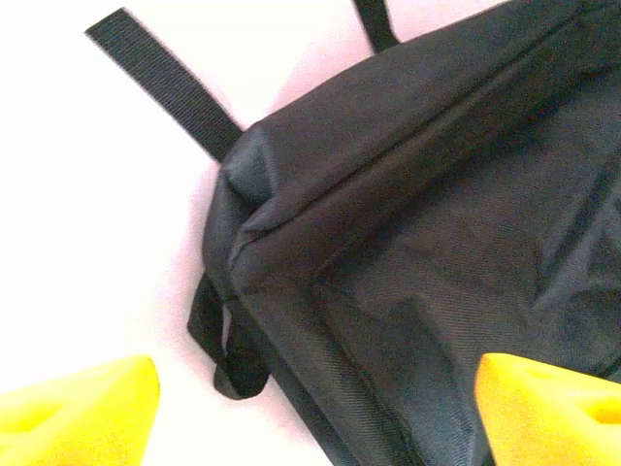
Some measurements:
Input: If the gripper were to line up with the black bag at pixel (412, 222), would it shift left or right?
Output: right
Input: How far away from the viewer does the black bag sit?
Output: 180 mm
